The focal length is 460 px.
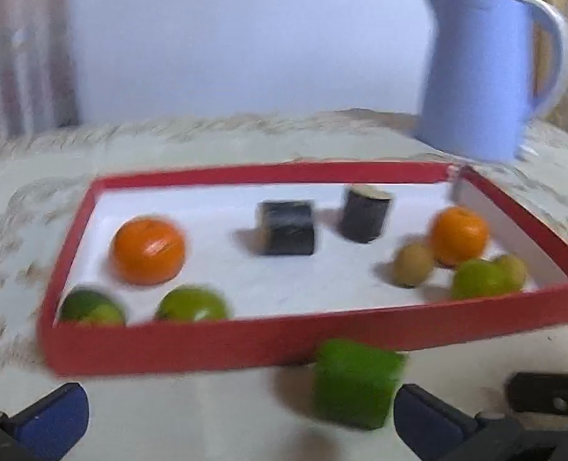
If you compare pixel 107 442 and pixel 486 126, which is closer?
pixel 107 442

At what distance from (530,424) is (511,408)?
0.013 meters

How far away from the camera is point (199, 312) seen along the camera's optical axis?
0.201 metres

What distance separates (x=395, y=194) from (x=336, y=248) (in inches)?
4.17

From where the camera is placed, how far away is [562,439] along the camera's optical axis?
0.074m

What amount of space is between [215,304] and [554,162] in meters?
0.602

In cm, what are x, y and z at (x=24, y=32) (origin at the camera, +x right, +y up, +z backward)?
(-68.1, 55.7, -103.1)

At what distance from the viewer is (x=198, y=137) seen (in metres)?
0.564

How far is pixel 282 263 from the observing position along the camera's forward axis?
295mm

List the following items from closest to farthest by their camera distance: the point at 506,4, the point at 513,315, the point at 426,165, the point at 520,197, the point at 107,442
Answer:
1. the point at 107,442
2. the point at 513,315
3. the point at 426,165
4. the point at 520,197
5. the point at 506,4

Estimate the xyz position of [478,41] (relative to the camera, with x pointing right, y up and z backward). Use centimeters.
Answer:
(24.9, 24.3, -51.8)

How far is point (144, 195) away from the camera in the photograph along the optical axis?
0.346 m

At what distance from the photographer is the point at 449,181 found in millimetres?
405

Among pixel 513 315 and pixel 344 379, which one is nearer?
pixel 344 379

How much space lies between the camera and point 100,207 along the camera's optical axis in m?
0.333

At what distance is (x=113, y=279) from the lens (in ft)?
0.880

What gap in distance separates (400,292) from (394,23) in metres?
1.010

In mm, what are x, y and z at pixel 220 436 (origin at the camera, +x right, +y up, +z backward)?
(-25, -83, -173)

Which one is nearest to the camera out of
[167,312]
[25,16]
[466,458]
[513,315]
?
[466,458]

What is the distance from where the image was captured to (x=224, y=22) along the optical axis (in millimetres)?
1120

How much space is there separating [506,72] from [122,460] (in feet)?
1.941

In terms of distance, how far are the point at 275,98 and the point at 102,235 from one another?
957 millimetres

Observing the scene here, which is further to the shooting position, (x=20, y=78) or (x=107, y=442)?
(x=20, y=78)
